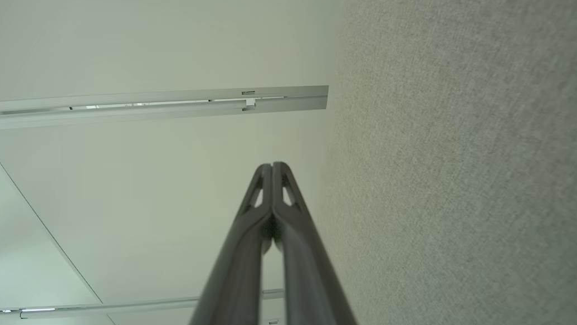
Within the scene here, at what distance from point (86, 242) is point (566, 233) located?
1.173 meters

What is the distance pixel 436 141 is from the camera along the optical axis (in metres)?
0.183

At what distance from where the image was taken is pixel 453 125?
0.551ft

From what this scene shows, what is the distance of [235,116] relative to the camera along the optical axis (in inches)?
29.34

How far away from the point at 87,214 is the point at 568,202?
1064 millimetres

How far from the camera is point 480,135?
0.151 metres

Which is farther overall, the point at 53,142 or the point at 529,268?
the point at 53,142

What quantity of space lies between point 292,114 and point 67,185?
0.704 m

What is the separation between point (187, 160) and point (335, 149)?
55.1 cm

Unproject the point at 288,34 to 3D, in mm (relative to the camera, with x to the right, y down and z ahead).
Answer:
(1, -304, 645)

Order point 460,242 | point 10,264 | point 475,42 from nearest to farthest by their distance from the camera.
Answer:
1. point 475,42
2. point 460,242
3. point 10,264

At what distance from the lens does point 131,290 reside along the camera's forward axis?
1.122 metres

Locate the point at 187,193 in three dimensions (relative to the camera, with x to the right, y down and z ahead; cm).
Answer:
(-32.7, 10.0, 87.1)

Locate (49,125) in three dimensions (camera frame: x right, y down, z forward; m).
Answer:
(-0.621, -0.094, 0.647)

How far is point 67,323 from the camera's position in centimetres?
121.1

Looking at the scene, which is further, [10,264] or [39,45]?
[10,264]

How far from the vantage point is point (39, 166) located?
2.318 ft

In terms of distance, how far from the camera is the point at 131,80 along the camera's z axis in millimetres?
634

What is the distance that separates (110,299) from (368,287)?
4.239ft

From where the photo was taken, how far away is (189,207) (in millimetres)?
907

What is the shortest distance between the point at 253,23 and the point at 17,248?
1.117 m

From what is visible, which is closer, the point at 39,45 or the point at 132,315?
the point at 39,45

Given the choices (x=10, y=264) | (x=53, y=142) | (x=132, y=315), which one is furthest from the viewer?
(x=132, y=315)
